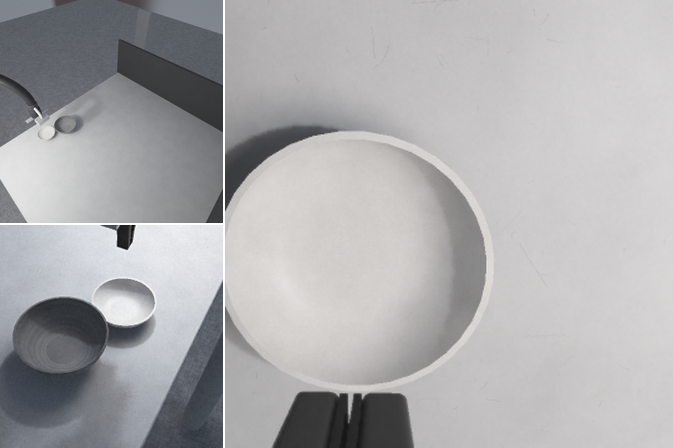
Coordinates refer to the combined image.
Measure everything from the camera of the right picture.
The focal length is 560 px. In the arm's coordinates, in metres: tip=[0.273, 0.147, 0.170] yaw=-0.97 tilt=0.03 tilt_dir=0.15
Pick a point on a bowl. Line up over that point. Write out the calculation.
Bowl: at (355, 261)
Going straight down, the gripper lands at: (376, 233)
Offset right in the image ≈ -0.009 m
Offset up in the image ≈ -0.013 m
Image right, in the arm's axes = (cos(yaw), sin(yaw)) = (cos(-0.97), sin(-0.97)) = (0.565, -0.825)
Image up, in the arm's axes = (-sin(yaw), cos(yaw)) = (0.825, 0.565)
Move = offset right * image right + offset up * image up = -0.009 * (0.565, -0.825) + (-0.013) * (0.825, 0.565) = (-0.016, 0.000) m
Goal = tip + move = (0.273, 0.147) + (-0.016, 0.000) = (0.257, 0.147) m
Length of the move = sqrt((-0.016)^2 + 0.000^2) = 0.016 m
Already lined up (within 0.02 m)? 0.016 < 0.02, so yes
